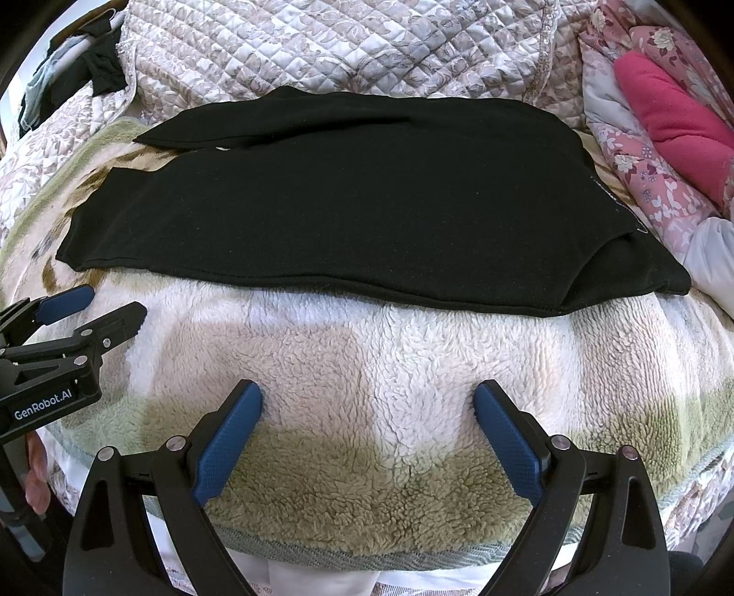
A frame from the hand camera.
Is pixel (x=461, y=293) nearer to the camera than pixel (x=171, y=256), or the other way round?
pixel (x=461, y=293)
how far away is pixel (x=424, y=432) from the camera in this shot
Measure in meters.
0.098
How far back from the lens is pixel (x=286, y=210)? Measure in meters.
0.158
